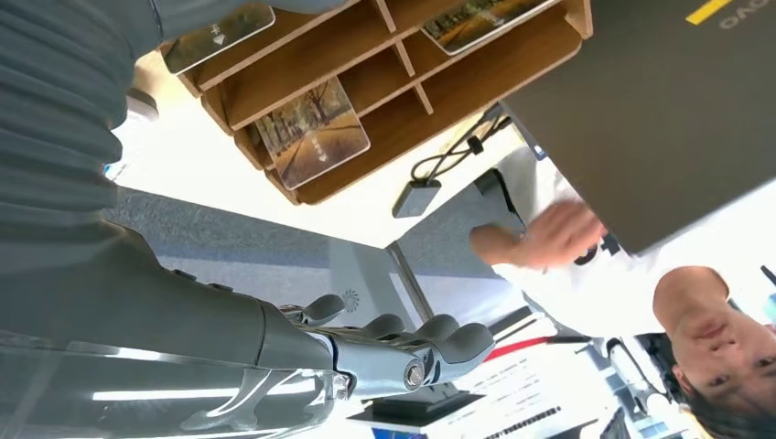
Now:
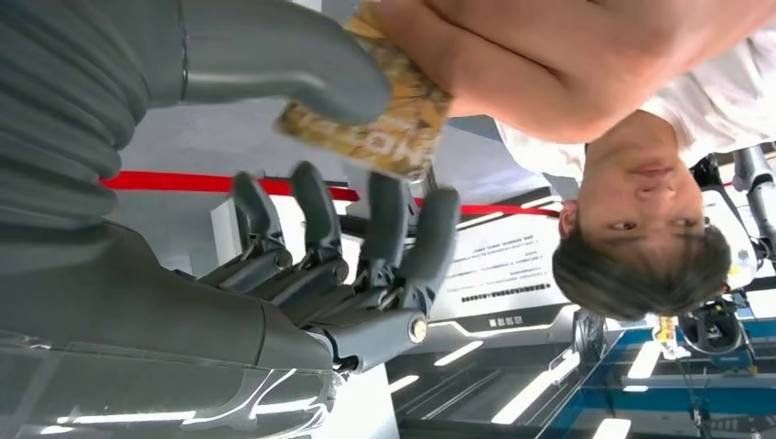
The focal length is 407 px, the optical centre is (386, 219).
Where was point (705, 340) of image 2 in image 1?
out of view
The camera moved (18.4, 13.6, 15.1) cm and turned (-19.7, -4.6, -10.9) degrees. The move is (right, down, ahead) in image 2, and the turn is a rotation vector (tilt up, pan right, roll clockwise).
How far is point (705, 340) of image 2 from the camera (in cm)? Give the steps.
Same point in image 1: out of view, so can't triangulate
Estimated depth ~ 164.9 cm
